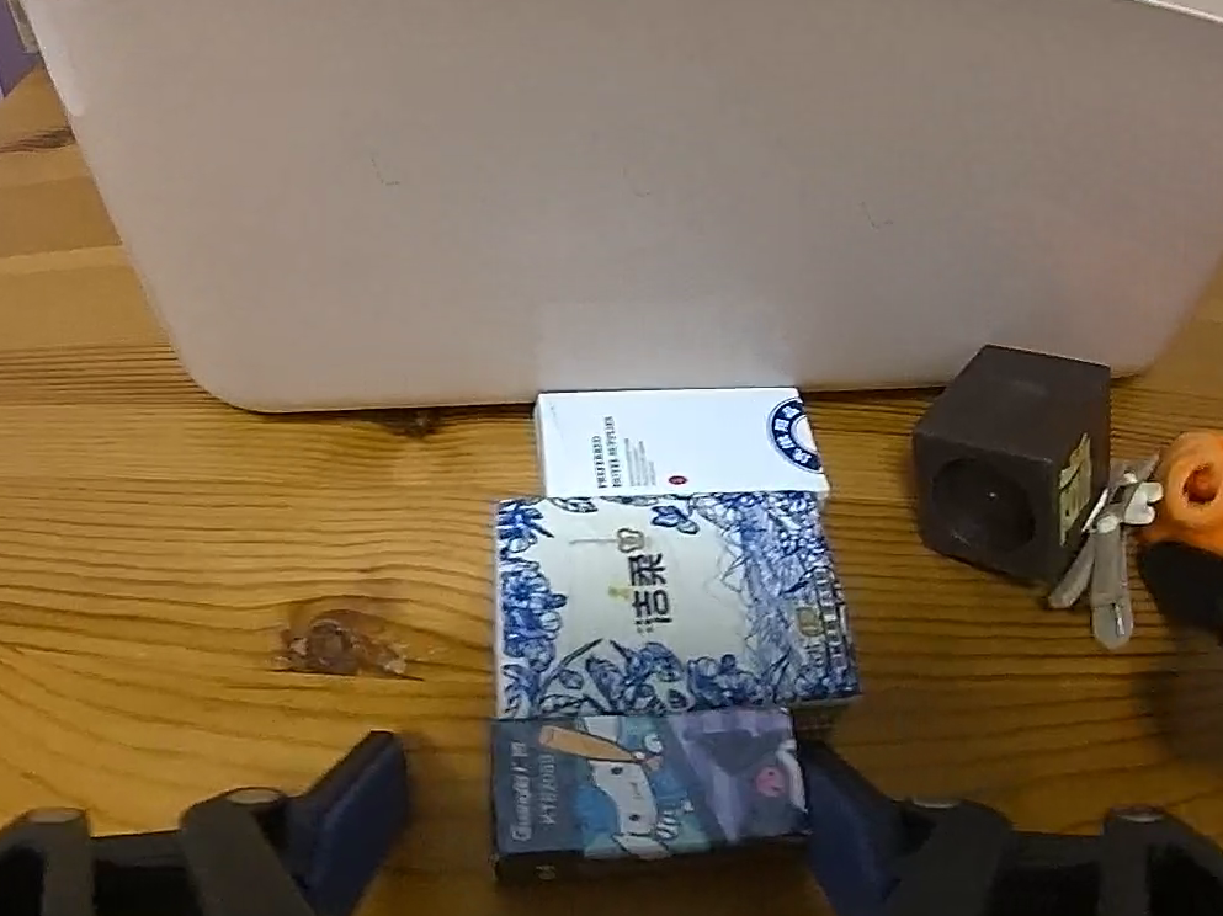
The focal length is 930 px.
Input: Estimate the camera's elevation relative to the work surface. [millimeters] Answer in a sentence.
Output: The camera is 161 millimetres above the work surface.
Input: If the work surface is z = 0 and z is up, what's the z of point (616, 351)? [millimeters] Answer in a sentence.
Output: Point (616, 351) is 27 millimetres above the work surface.
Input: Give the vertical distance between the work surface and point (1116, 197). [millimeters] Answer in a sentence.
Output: Measured up from the work surface, point (1116, 197) is at 73 millimetres.
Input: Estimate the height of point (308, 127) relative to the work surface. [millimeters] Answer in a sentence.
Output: Measured up from the work surface, point (308, 127) is at 88 millimetres.
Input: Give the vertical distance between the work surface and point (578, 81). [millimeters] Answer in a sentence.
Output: Relative to the work surface, the height of point (578, 81) is 94 millimetres.
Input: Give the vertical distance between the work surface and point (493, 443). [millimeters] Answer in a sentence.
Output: Measured up from the work surface, point (493, 443) is at 0 millimetres.
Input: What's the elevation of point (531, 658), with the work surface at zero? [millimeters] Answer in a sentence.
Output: Relative to the work surface, the height of point (531, 658) is 22 millimetres.
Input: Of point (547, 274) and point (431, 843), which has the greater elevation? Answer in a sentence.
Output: The one that's higher is point (547, 274).
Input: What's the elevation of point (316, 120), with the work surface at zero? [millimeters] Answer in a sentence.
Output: Measured up from the work surface, point (316, 120) is at 89 millimetres.
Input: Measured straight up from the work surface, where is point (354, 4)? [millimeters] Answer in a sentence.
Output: Point (354, 4) is 110 millimetres above the work surface.
